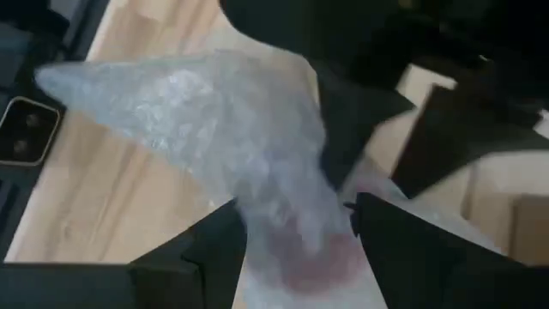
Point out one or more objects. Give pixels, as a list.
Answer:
- bunched bubble wrap [292, 197]

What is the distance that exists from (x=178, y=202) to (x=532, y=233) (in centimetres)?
32.9

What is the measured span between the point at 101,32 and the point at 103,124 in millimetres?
75

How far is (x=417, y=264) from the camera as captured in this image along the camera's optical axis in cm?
6.8

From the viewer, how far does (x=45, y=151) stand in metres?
0.208

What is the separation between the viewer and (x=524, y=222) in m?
0.273

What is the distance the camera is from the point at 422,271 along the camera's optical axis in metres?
0.066

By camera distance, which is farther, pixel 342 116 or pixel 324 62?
pixel 342 116

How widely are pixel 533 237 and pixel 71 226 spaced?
40.5cm

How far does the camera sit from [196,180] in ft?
0.738

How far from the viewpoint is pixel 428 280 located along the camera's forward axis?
6.4 cm

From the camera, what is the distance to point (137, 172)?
0.221 meters

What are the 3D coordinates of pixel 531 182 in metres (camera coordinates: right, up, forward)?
(0.265, -0.028, 0.285)

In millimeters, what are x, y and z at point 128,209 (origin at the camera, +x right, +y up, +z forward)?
(-116, -42, 219)

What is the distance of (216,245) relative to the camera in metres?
0.066

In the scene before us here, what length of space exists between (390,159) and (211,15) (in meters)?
0.206
